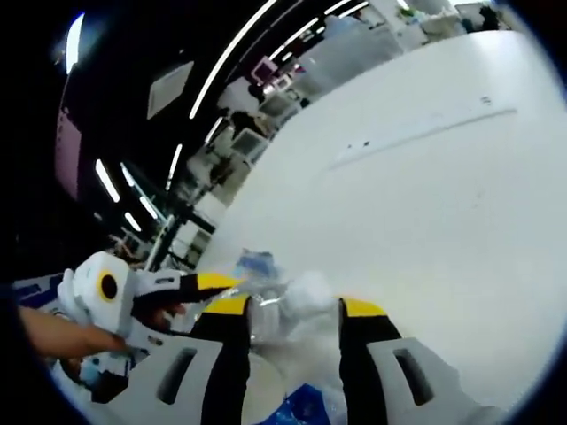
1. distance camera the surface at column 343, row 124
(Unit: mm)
342 mm.
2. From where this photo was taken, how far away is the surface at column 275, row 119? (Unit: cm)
239.2 cm.
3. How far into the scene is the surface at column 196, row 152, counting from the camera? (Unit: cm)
448.8 cm.
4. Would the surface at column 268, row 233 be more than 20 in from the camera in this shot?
No.
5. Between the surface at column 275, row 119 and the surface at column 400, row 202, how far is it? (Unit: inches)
103.6 in.
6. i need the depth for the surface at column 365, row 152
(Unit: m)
0.230 m.
